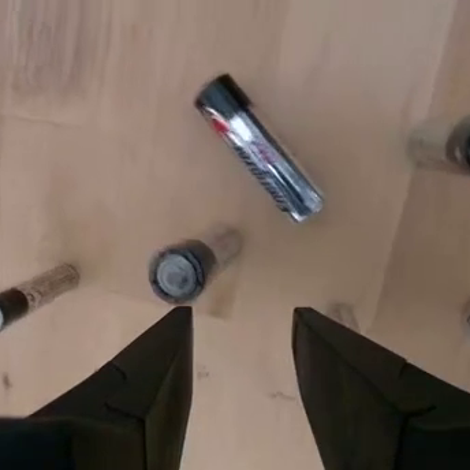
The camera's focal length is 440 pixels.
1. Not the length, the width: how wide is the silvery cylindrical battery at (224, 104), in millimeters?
12mm.
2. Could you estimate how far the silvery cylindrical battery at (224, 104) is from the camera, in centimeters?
12.8cm.
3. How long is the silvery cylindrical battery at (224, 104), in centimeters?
4.9cm.
